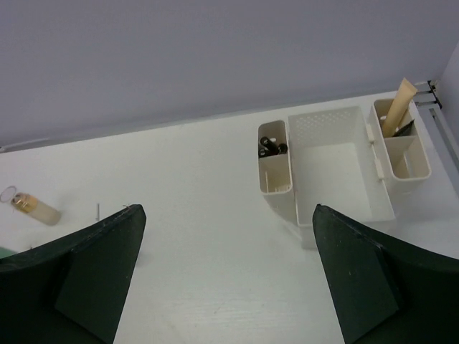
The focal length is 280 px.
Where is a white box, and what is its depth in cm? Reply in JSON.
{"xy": [337, 193], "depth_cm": 48.1}
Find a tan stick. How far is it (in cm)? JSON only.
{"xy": [397, 107], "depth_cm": 37.6}
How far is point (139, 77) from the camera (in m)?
0.598
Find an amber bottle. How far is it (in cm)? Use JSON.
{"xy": [32, 206], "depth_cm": 55.5}
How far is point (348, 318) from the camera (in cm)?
10.4
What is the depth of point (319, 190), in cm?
49.2
